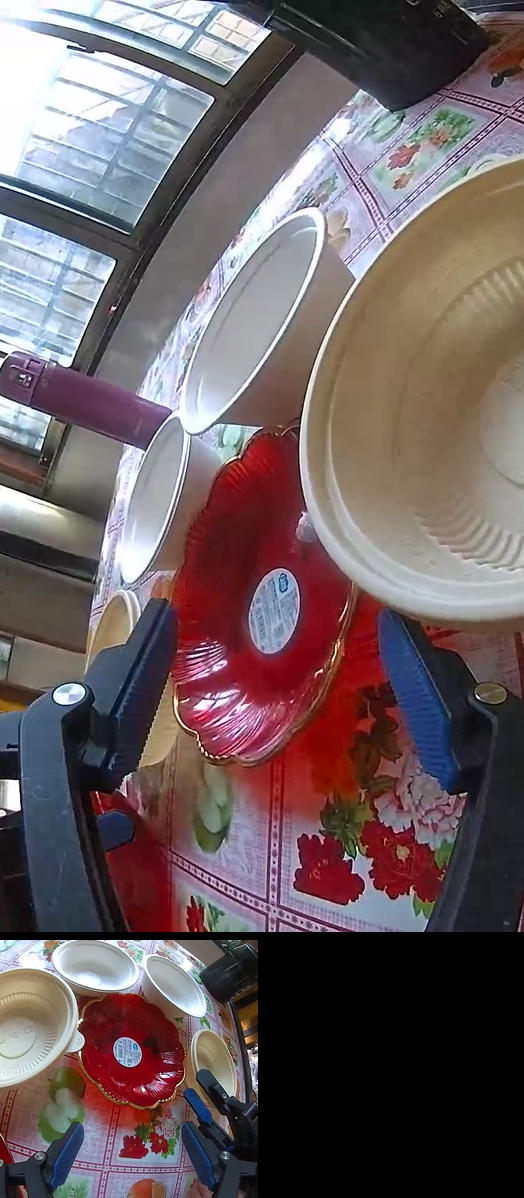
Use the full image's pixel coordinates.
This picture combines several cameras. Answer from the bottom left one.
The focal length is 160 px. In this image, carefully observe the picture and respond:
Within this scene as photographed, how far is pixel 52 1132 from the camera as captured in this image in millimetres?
138

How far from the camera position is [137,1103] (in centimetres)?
16.8

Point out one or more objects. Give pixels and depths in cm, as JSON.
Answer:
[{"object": "smaller cream bowl", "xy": [214, 1059], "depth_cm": 28.1}, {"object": "red flower-shaped plate", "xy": [132, 1051], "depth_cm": 21.4}, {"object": "black box", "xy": [235, 972], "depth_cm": 33.9}, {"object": "large ribbed cream bowl", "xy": [15, 1028], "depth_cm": 14.3}]

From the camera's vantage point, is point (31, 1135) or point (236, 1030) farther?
point (236, 1030)

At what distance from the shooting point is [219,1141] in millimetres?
168

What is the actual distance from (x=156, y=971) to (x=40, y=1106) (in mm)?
293

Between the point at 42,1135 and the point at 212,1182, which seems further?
the point at 42,1135

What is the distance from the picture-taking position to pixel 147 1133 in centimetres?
18.9

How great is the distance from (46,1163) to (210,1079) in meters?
0.166

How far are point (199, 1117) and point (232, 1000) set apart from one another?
0.637 meters

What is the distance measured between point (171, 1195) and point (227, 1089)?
0.221 m

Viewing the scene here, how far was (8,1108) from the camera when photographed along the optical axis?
123 mm

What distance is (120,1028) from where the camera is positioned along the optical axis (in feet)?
0.691

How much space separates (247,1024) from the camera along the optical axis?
113.0cm

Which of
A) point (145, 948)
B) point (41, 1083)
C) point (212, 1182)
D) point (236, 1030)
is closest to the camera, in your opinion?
point (212, 1182)

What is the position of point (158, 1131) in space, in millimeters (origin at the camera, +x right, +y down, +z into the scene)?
(39, 83, 197)

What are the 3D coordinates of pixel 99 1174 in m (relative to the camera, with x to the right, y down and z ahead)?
(-0.033, 0.116, 0.145)

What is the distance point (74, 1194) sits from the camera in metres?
0.124
